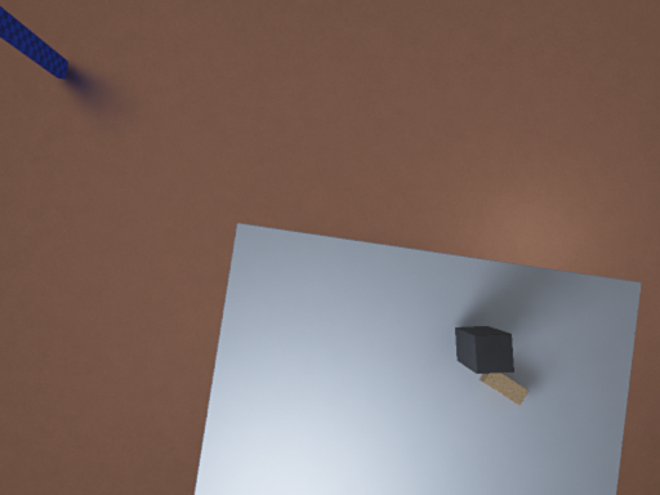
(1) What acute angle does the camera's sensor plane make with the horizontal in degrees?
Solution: 3°
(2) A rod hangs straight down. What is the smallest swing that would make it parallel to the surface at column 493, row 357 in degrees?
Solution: 90°
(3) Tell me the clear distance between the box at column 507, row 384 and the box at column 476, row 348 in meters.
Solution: 0.011 m
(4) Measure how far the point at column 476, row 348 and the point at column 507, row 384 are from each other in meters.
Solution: 0.174 m
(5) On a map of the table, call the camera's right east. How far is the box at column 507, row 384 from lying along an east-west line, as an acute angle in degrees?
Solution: 33°
